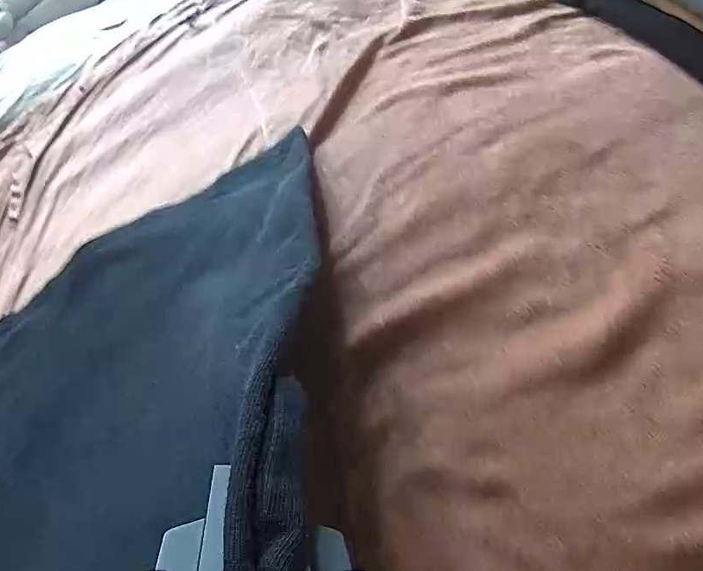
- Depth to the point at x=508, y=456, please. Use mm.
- ~208 mm.
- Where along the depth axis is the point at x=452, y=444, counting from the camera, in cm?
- ~22.0 cm.
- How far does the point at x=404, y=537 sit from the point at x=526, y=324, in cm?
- ~10.9 cm.
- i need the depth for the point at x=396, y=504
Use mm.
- ~213 mm.
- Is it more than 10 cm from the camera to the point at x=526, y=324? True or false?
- True.
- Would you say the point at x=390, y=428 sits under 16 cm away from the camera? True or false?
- False.
